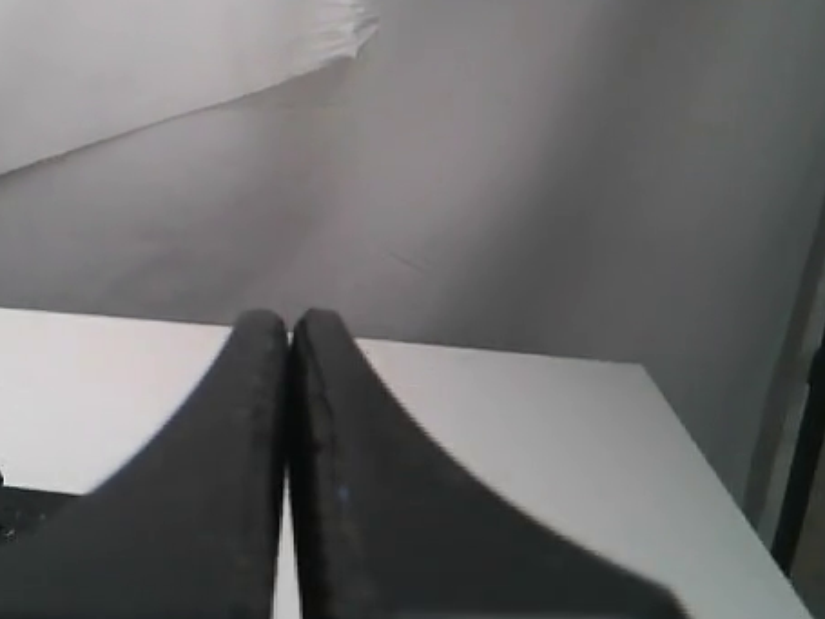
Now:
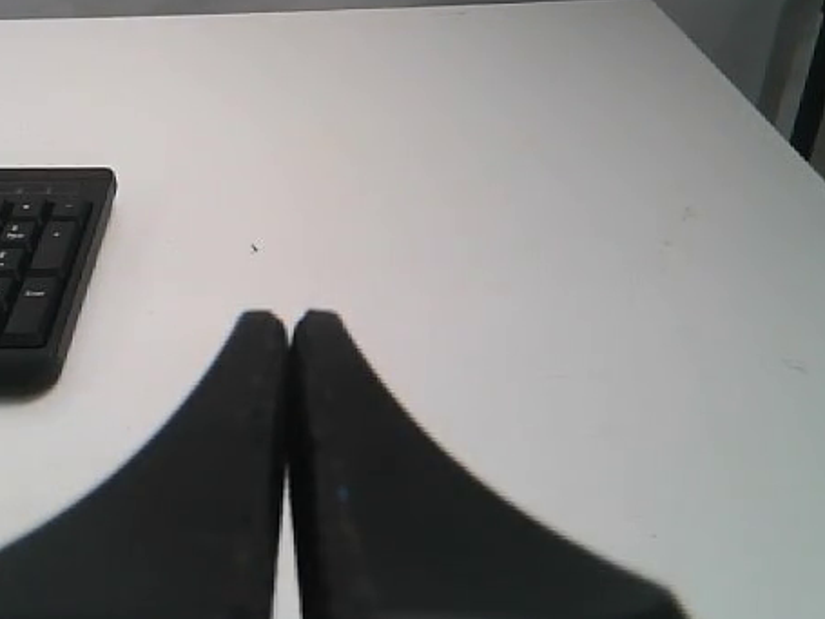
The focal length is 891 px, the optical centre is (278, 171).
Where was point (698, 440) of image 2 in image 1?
out of view
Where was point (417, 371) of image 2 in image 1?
out of view
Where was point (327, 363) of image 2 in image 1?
on the gripper
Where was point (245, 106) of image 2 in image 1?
hidden
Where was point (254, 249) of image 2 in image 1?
hidden
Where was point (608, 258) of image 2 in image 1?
out of view
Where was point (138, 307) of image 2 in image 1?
out of view
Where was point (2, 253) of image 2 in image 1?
hidden
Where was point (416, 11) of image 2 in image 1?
[425, 350]
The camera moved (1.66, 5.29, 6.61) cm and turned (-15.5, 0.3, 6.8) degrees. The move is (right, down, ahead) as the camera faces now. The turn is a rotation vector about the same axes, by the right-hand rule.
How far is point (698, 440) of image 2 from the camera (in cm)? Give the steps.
Match in image 1: out of view, so can't triangulate
Depth ≈ 33.0 cm
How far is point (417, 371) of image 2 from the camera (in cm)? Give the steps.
Match in image 1: out of view, so can't triangulate
Depth ≈ 36.3 cm
